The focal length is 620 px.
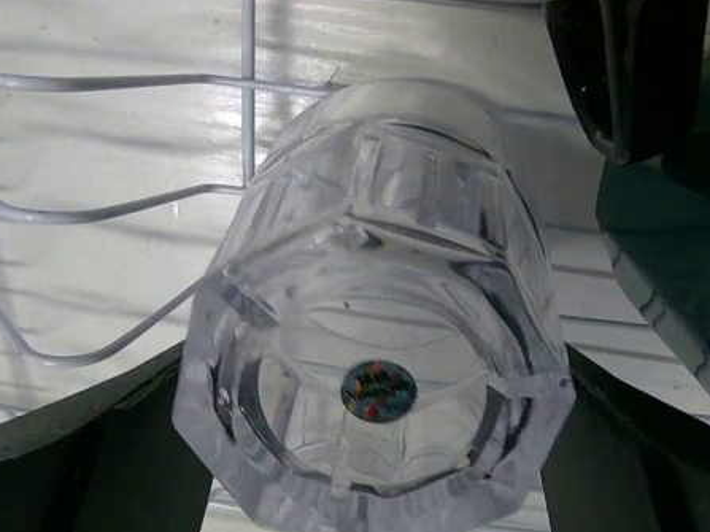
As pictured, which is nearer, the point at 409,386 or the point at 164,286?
the point at 409,386

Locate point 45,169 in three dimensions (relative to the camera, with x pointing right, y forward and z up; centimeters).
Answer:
(-10.7, 22.3, 3.4)

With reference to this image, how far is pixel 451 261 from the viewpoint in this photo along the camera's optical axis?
94 mm

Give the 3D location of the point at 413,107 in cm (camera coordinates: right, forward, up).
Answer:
(1.7, 18.0, 4.6)

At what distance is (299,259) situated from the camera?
95 millimetres

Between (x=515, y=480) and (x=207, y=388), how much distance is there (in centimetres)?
5.4

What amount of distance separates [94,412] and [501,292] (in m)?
0.064

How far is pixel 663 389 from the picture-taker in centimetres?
22.1

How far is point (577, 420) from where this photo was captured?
0.343ft

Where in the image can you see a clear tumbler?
(377, 375)

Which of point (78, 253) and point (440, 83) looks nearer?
point (440, 83)

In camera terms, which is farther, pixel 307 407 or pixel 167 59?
pixel 167 59

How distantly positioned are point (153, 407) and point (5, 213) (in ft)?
0.527

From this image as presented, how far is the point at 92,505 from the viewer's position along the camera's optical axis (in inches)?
3.40

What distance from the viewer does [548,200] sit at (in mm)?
196

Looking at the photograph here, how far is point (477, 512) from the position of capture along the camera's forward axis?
106 mm

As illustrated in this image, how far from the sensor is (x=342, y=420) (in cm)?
10.7

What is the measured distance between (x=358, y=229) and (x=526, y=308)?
2.9 centimetres
